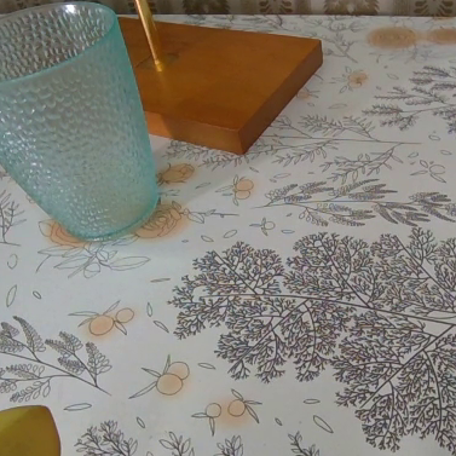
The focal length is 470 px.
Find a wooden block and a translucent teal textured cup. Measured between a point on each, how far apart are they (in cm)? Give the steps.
Wooden block: pixel (225, 82), depth ≈ 31.7 cm
Translucent teal textured cup: pixel (39, 78), depth ≈ 17.2 cm
Offset across the image ≈ 6.9 cm
Depth offset = 31.7 − 17.2 = 14.5 cm
Distance = √(offset across the image² + depth offset²) = √(6.9² + 14.5²) = 16.1 cm
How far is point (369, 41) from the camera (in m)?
0.370
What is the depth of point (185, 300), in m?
0.218
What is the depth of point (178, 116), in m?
0.296
